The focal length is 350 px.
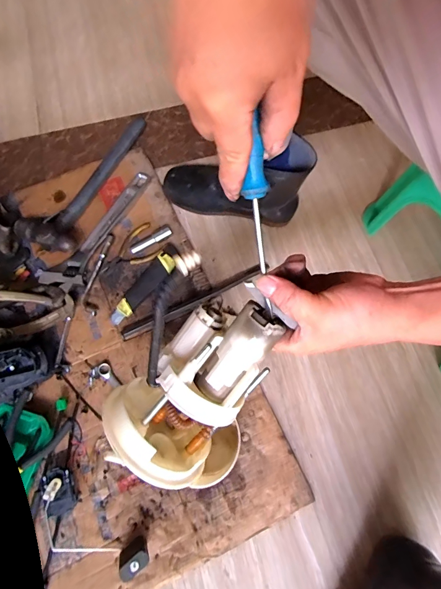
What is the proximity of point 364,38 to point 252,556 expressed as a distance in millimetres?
615

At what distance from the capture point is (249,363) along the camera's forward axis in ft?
1.00

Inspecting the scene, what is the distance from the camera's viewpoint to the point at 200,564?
1.593 feet

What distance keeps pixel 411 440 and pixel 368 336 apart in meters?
0.36

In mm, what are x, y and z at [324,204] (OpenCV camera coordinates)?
(196, -169, 664)

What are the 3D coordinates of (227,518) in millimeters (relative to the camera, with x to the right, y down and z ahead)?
(9, 319, 502)

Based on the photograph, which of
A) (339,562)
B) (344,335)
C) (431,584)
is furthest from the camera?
(339,562)

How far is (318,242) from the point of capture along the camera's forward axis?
647 mm

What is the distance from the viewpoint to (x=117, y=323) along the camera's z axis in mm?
591

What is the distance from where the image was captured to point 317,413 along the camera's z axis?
1.807ft

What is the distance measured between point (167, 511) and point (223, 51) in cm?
55.6

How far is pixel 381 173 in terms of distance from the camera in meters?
0.68

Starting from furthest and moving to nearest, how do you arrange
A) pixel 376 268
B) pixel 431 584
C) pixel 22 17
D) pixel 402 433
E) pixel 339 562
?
pixel 22 17 > pixel 376 268 > pixel 402 433 > pixel 339 562 > pixel 431 584

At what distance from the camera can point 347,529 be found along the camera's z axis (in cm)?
47.8

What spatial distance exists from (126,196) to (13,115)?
0.35 metres

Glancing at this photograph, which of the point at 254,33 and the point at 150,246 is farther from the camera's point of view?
the point at 150,246

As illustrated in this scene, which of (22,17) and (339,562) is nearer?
(339,562)

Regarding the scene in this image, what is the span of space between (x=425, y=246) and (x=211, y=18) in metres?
0.59

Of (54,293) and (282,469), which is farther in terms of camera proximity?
(54,293)

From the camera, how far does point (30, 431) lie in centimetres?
52.8

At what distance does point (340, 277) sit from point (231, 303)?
30.0 cm

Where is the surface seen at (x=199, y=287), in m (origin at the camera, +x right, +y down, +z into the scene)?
(-0.036, -0.012, 0.616)

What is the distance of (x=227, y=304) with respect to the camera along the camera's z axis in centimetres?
60.4
